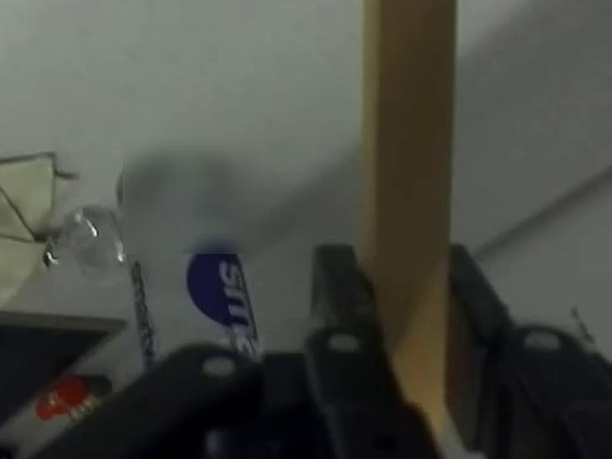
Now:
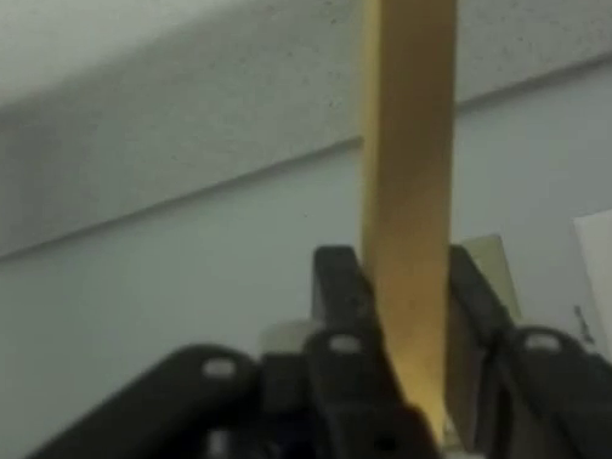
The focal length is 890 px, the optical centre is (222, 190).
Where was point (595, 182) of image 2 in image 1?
out of view
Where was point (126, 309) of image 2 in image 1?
hidden
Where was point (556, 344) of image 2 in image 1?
on the gripper
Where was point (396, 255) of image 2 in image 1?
moved
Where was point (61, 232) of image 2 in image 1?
hidden
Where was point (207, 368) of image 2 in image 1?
on the gripper
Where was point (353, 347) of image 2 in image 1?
on the gripper
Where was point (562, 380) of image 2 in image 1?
on the gripper
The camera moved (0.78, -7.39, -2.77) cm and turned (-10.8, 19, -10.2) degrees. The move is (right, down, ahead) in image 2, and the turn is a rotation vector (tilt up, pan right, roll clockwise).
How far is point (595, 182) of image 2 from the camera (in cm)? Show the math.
Same point in image 1: out of view, so can't triangulate
Estimated depth ≈ 49.2 cm
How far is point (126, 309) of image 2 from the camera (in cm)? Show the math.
Same point in image 1: hidden, so can't triangulate
Estimated depth ≈ 66.0 cm
